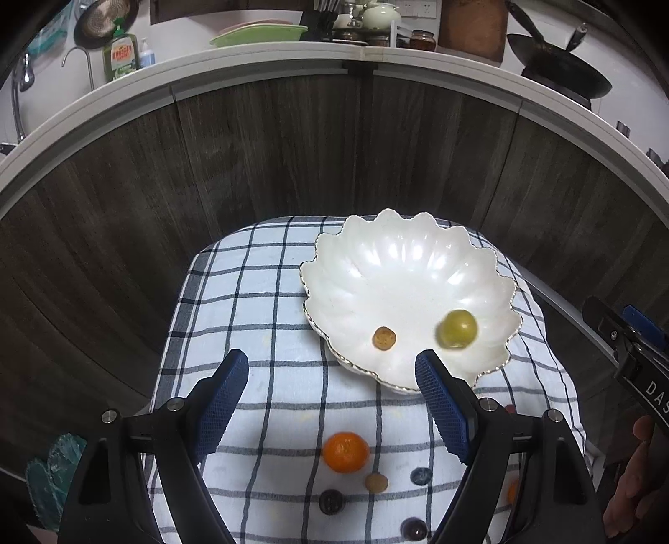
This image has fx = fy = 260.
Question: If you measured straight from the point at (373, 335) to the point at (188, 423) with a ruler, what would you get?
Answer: Around 259mm.

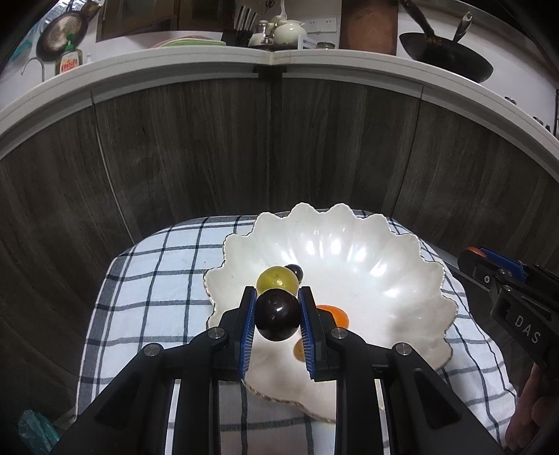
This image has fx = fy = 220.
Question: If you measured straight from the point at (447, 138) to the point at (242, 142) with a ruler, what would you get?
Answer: Around 485mm.

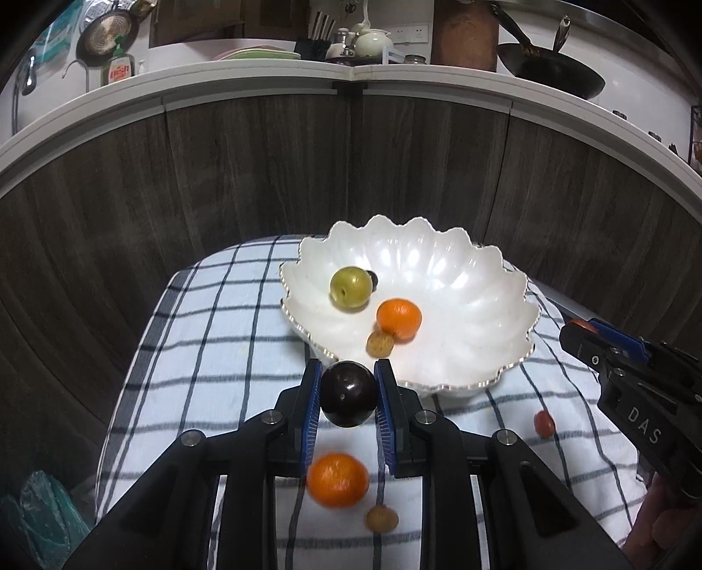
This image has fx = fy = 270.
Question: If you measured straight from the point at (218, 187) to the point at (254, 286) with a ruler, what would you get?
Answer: Around 230mm.

